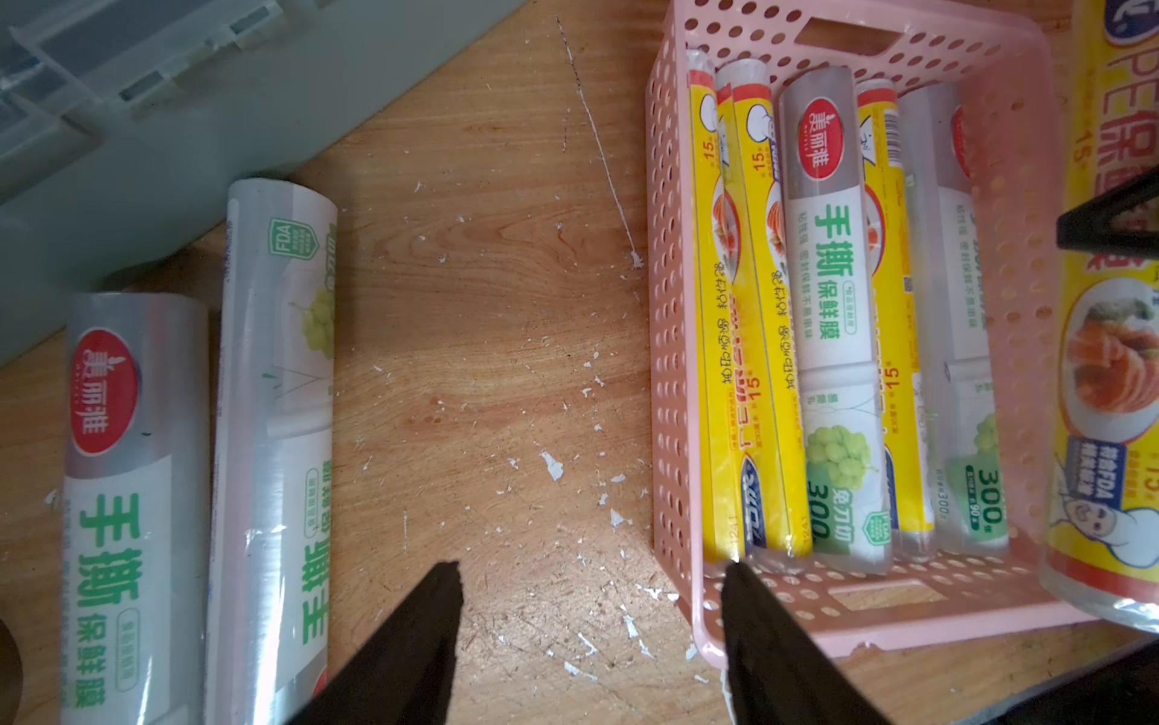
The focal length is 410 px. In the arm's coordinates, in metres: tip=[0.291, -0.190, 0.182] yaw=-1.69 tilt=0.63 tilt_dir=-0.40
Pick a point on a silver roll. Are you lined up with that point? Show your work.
Silver roll: pixel (135, 501)
Spot straight below the gripper: (533, 473)
Gap right in the image ≈ -0.182 m
Gap up in the image ≈ -0.001 m
Image right, in the arm's axes = (cos(yaw), sin(yaw)) = (cos(-1.69), sin(-1.69)) = (-0.119, -0.993)
Image up, in the arm's axes = (-sin(yaw), cos(yaw)) = (0.993, -0.119)
Move = gap right × image right + gap up × image up = -0.182 × (-0.119, -0.993) + (-0.001) × (0.993, -0.119) = (0.021, 0.181) m
Goal = tip + move = (0.291, -0.190) + (0.021, 0.181) = (0.312, -0.009) m
Length of the move = √(0.021² + 0.181²) = 0.182 m
Lined up (within 0.02 m)? 0.182 ≥ 0.02, so no
